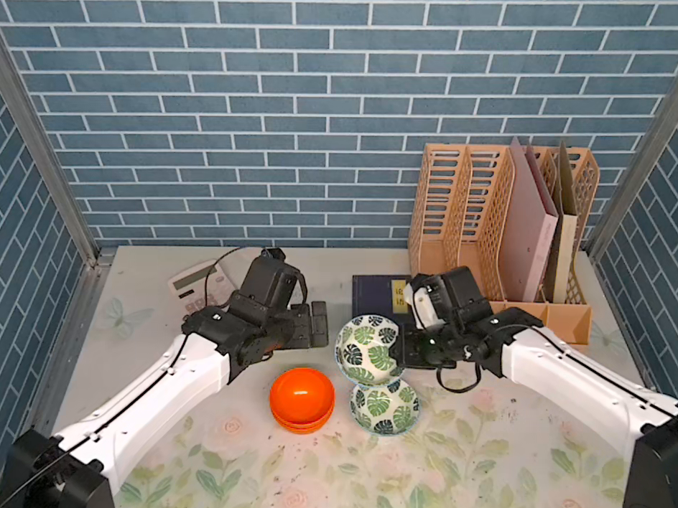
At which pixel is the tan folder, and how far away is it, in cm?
(564, 258), 94.8 cm
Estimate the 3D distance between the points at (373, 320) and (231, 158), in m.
0.464
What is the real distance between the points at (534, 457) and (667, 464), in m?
0.502
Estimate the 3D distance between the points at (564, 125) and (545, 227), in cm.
27.4
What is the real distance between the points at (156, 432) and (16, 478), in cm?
11.9
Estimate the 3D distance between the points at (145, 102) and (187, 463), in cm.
66.2
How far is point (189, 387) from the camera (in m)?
0.532
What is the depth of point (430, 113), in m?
1.001
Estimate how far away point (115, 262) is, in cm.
121.6
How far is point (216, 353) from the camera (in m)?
0.561
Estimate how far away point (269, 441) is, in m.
0.939
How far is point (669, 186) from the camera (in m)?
1.015
